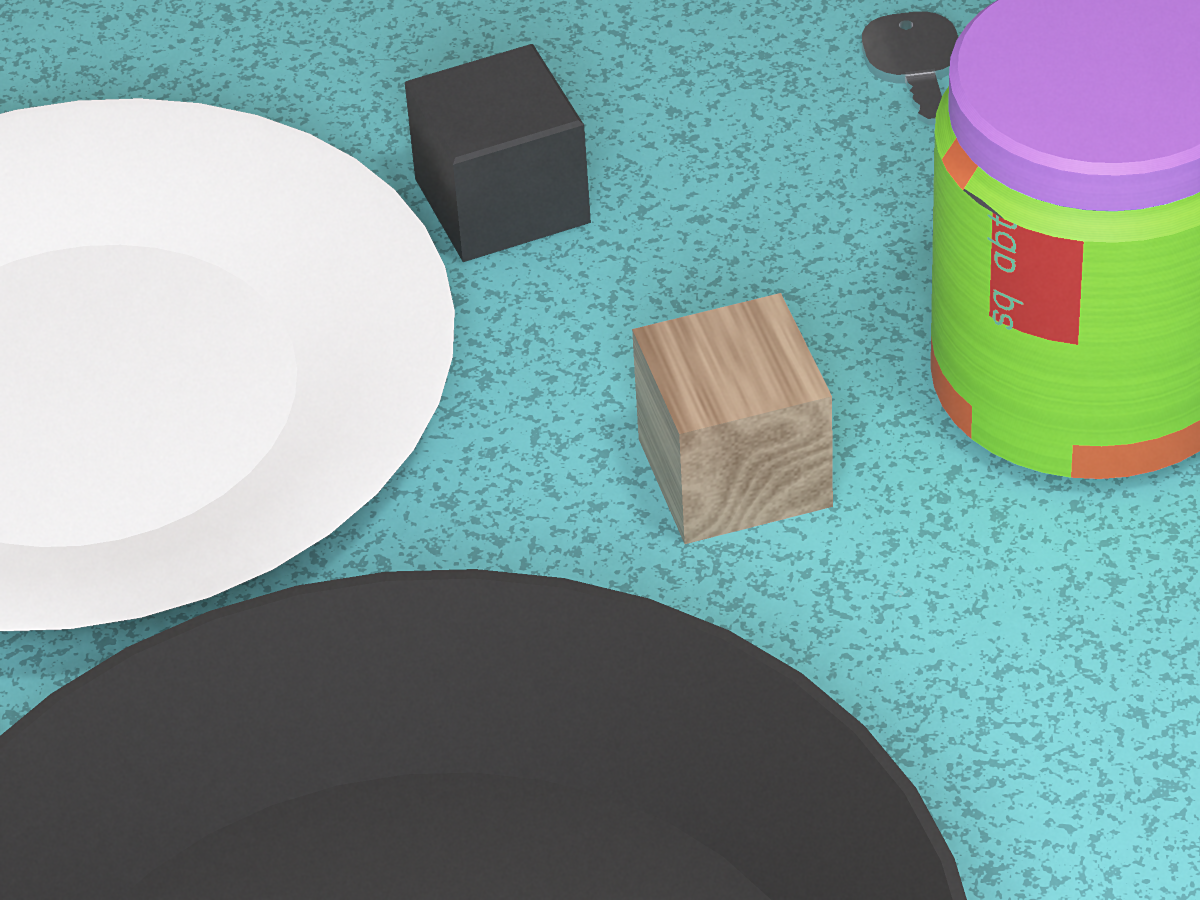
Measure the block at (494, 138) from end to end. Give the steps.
True size: about 5.1 cm
Edge pixels: (472, 61), (526, 242)
Size in pixels = sqrt((526 - 472)^2 + (242 - 61)^2) = 189 px
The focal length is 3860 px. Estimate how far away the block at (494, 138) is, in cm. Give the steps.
Distance = focal length * true size / size in pixels = 3860 * 5.1 / 189 = 104.2 cm
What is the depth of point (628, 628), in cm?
88.5
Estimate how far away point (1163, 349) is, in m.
0.929
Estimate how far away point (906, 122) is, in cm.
106.5
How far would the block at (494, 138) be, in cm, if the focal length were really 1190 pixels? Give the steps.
Distance = focal length * true size / size in pixels = 1190 * 5.1 / 189 = 32.1 cm
